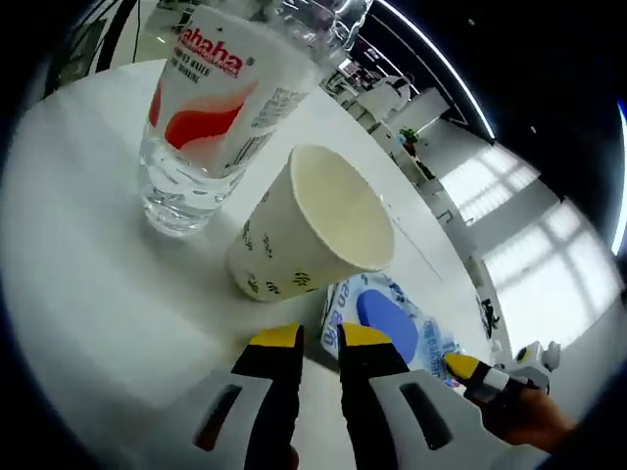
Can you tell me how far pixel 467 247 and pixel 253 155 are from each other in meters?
2.106

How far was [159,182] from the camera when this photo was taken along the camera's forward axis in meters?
0.068

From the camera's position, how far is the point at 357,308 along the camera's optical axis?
174 mm

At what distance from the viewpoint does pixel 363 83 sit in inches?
97.55

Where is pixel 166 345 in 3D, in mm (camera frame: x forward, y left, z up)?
(71, 78, -56)

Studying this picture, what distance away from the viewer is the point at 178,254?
0.101 m

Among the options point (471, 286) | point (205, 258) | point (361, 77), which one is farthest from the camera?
point (361, 77)

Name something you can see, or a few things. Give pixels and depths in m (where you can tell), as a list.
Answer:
- paper cup (313, 230): 0.064 m
- white desk (88, 294)
- blue oval lid (392, 323): 0.193 m
- red-and-white label (216, 108): 0.047 m

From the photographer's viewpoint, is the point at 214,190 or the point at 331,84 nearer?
the point at 214,190

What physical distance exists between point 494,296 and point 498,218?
1313 millimetres

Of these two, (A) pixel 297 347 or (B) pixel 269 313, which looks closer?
(A) pixel 297 347

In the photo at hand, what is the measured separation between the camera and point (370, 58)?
2143mm

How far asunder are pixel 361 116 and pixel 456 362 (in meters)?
2.781

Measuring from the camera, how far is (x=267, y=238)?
0.262 ft

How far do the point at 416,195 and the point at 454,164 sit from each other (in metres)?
4.341

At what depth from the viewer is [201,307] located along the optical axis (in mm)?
97

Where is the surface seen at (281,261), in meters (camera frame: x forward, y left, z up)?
(0.080, 0.015, -0.011)

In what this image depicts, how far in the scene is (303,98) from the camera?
0.068m
